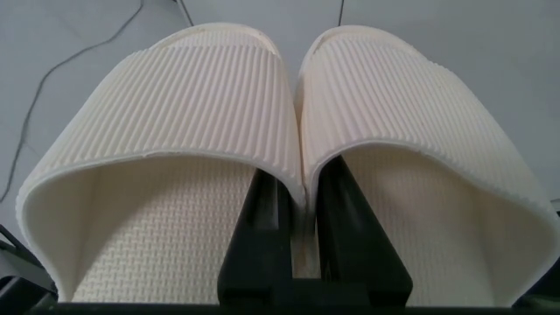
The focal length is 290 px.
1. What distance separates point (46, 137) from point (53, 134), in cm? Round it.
approx. 2 centimetres
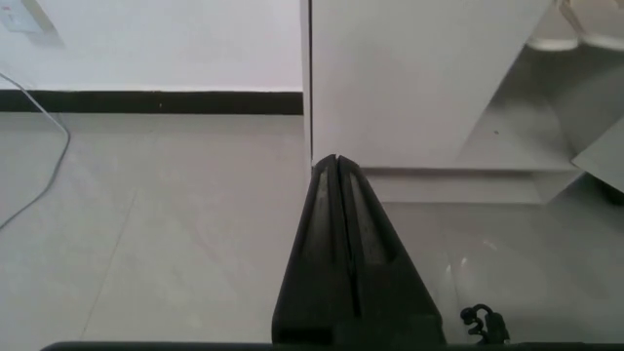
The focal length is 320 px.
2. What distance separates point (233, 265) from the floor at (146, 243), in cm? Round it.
approx. 16 centimetres
